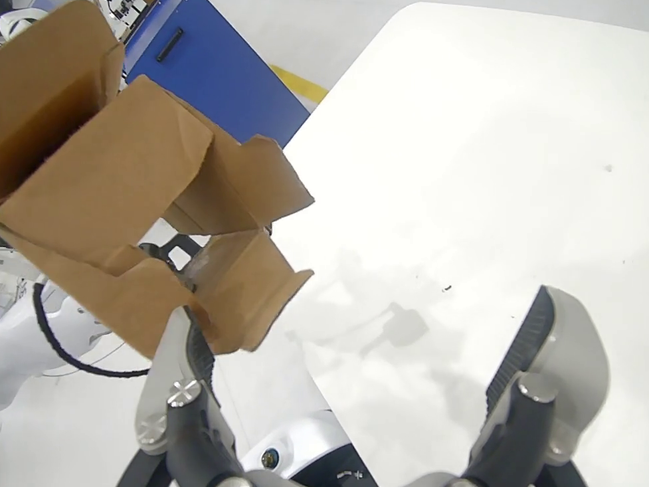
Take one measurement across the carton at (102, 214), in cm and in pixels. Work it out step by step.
Real size ≈ 8.6 cm
Edges: (49, 278), (192, 107)
Size in pixels = √((192 − 49)² + (278 − 107)²) = 223 px
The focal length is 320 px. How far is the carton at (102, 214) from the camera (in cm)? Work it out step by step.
Distance = focal length × real size ÷ size in pixels = 320 × 8.6 ÷ 223 = 12.3 cm
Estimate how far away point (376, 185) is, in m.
0.49
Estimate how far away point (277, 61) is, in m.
2.28
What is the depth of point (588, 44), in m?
0.39
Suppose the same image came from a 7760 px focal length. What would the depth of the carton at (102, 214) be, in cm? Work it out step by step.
Distance = focal length × real size ÷ size in pixels = 7760 × 8.6 ÷ 223 = 299.3 cm
